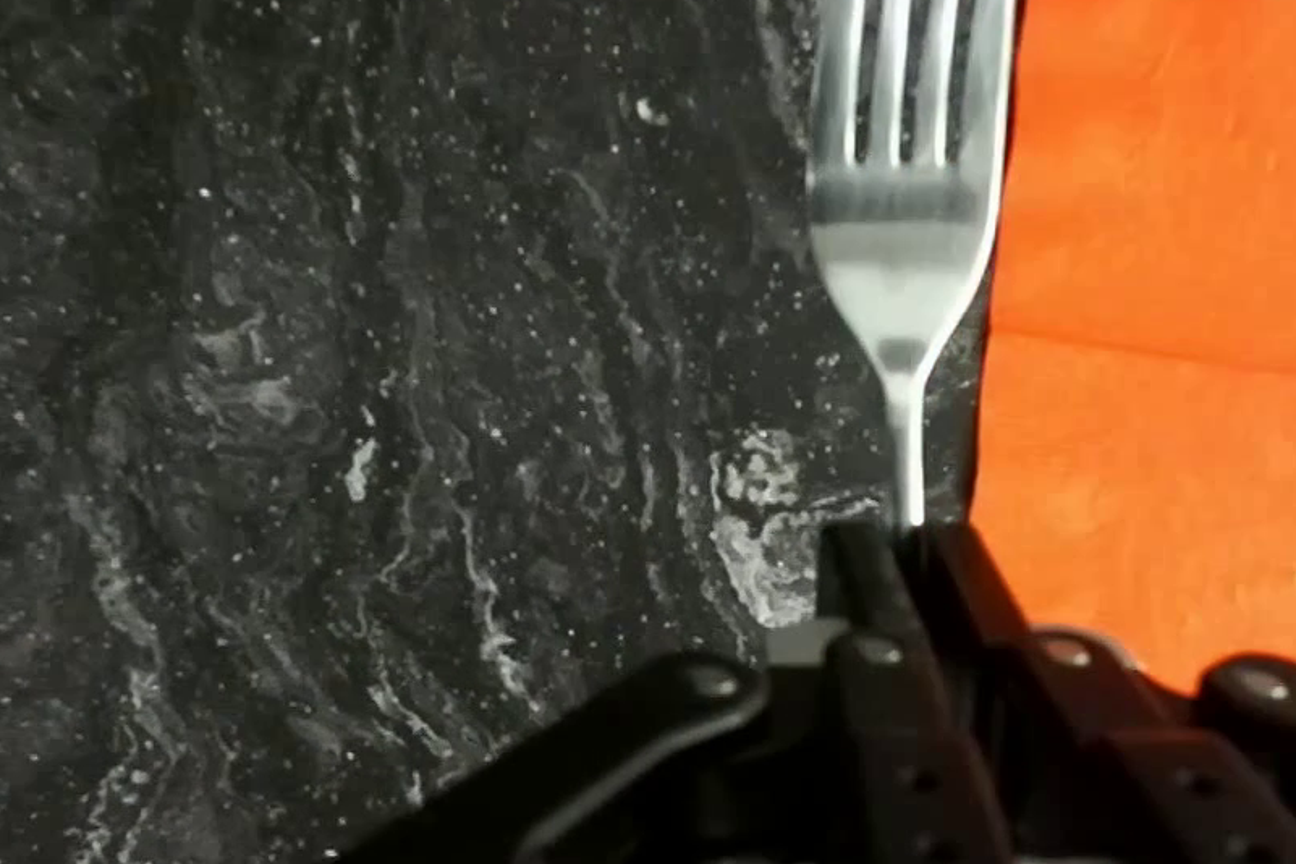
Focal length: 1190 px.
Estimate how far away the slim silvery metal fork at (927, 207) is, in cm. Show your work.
Actual span ≈ 2.7 cm
Edge pixels: (809, 197), (998, 214)
Span in the image = √((998 − 809)² + (214 − 197)²) = 190 px
Distance = focal length × actual span ÷ span in the image = 1190 × 2.7 ÷ 190 = 16.9 cm
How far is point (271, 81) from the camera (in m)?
0.25
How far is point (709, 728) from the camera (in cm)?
11.4
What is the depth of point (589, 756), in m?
0.11
